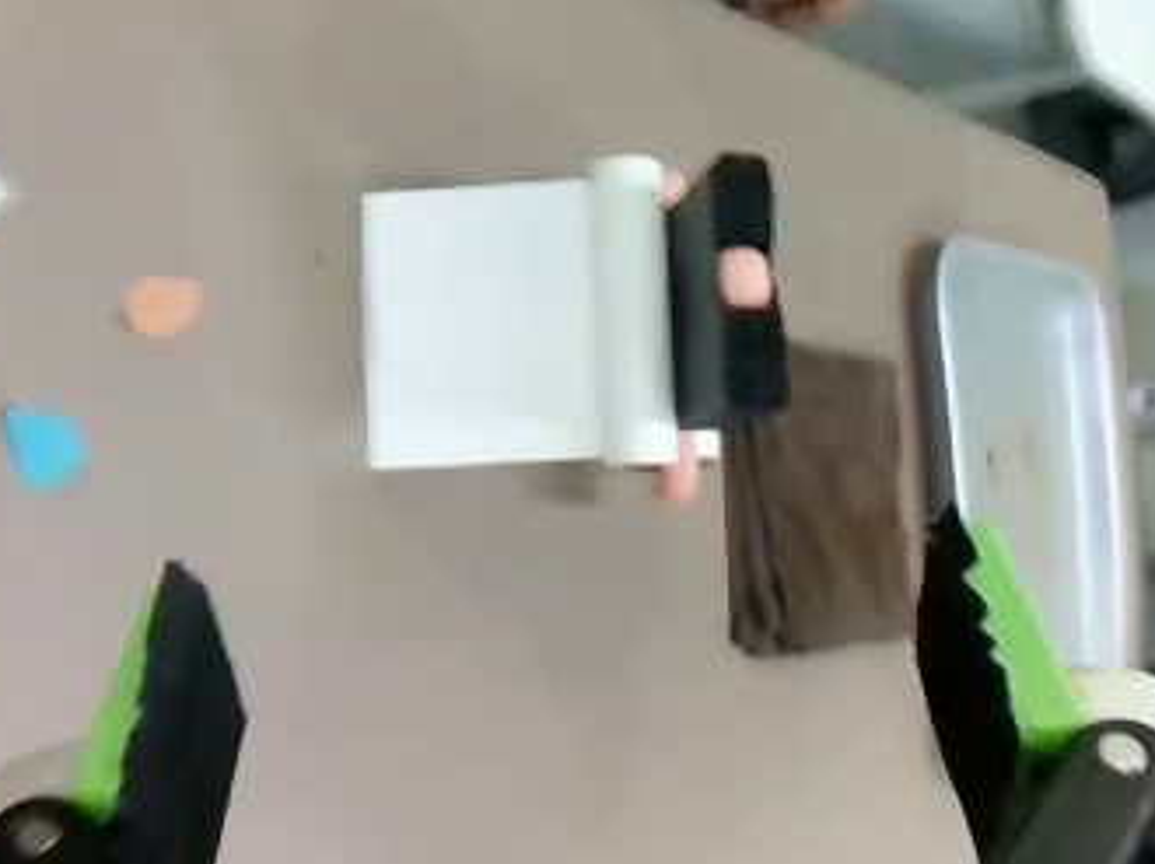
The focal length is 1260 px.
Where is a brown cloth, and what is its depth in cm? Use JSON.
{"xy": [817, 533], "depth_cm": 63.3}
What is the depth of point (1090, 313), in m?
0.974
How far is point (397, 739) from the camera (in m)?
0.437
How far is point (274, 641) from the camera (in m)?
0.409
